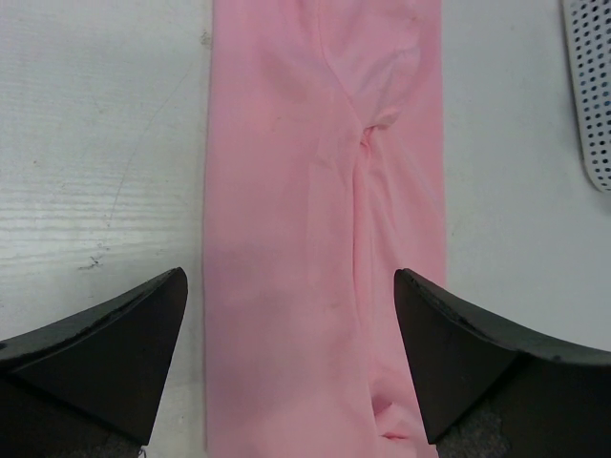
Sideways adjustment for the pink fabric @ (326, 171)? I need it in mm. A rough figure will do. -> 21mm to the right
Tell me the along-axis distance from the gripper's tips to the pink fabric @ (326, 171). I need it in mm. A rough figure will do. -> 148mm
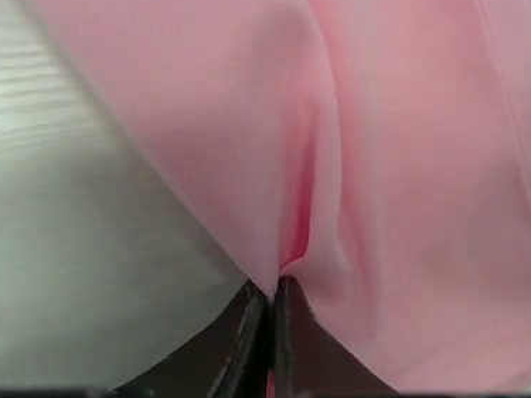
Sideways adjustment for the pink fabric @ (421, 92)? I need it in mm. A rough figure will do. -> 42mm to the right
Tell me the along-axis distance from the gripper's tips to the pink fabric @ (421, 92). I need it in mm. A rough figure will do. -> 54mm
